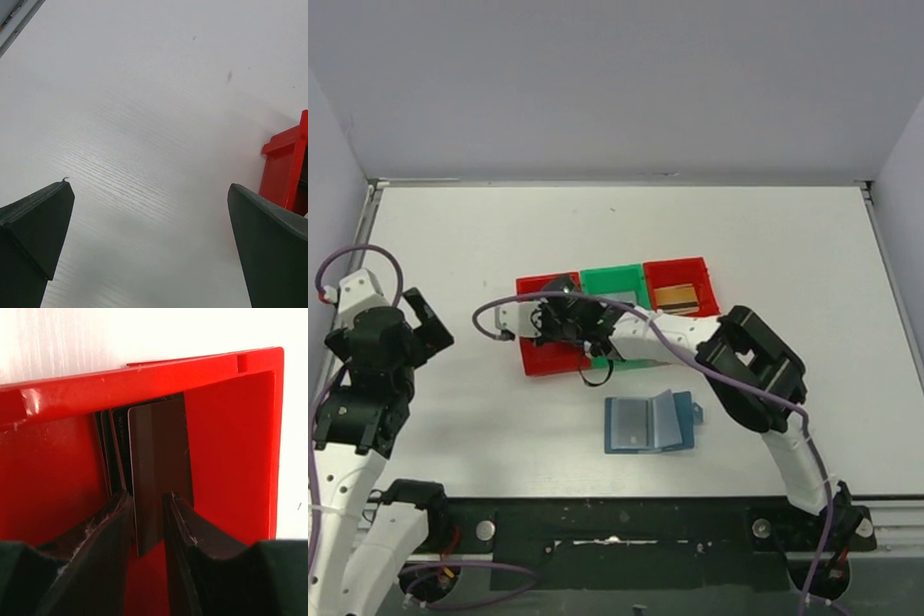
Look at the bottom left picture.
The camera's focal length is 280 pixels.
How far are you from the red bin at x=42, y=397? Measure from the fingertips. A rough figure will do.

9 centimetres

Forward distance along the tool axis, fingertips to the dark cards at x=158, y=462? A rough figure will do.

2 centimetres

